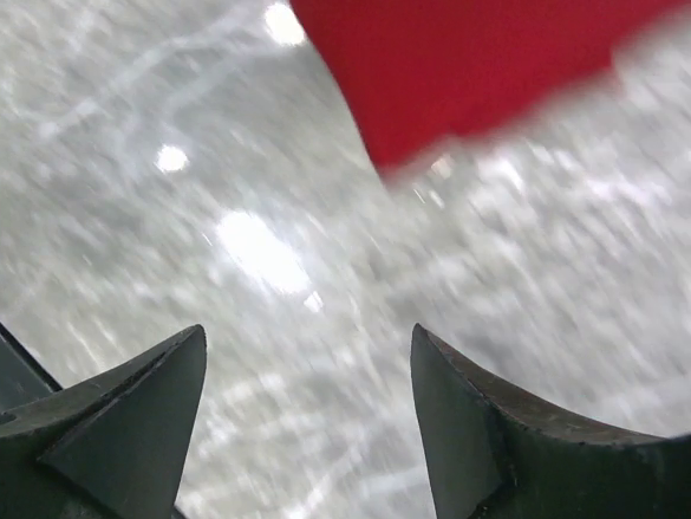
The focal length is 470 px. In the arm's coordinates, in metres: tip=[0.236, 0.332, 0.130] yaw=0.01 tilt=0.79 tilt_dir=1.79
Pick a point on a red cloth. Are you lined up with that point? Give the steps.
Red cloth: pixel (427, 71)
Going straight down, the gripper lands at: (358, 293)
Gap right in the image ≈ 0.036 m
Gap up in the image ≈ 0.117 m
Image right, in the arm's axes = (cos(yaw), sin(yaw)) = (cos(0.01), sin(0.01)) = (1.000, 0.010)
Image up, in the arm's axes = (-sin(yaw), cos(yaw)) = (-0.010, 1.000)
Move = gap right × image right + gap up × image up = 0.036 × (1.000, 0.010) + 0.117 × (-0.010, 1.000) = (0.035, 0.117) m
Goal = tip + move = (0.236, 0.332) + (0.035, 0.117) = (0.271, 0.449) m
Distance to move = √(0.035² + 0.117²) = 0.122 m
Lined up (within 0.02 m)? 0.122 ≥ 0.02, so no
